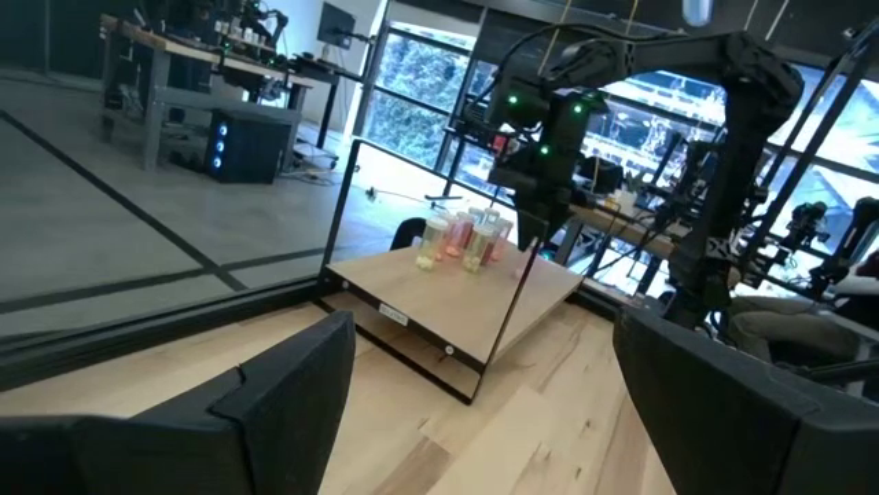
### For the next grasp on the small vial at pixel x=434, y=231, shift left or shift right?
Confirmed: left.

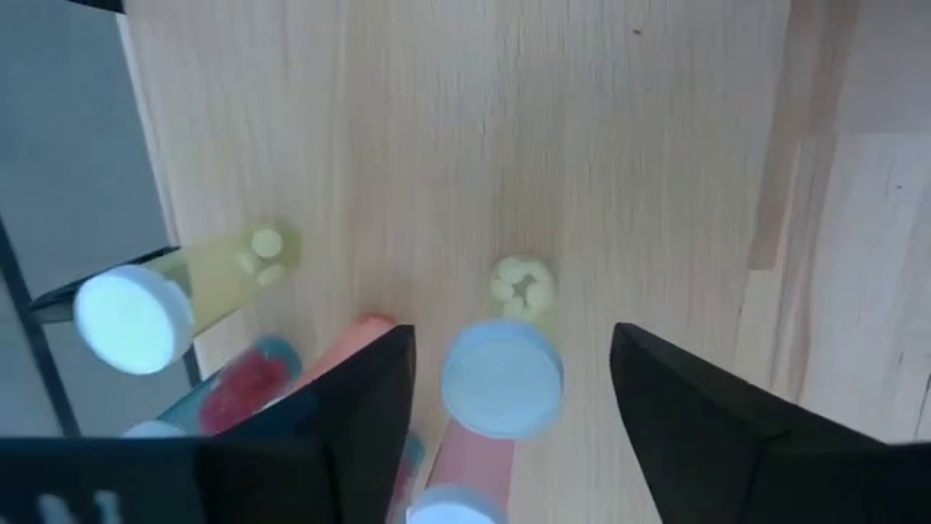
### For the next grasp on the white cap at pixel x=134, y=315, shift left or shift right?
Confirmed: left.

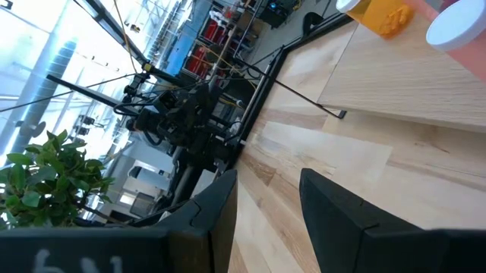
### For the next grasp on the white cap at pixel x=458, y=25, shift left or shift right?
Confirmed: right.

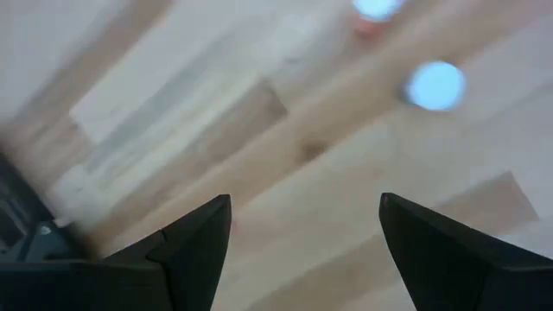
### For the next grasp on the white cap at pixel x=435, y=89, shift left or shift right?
Confirmed: right.

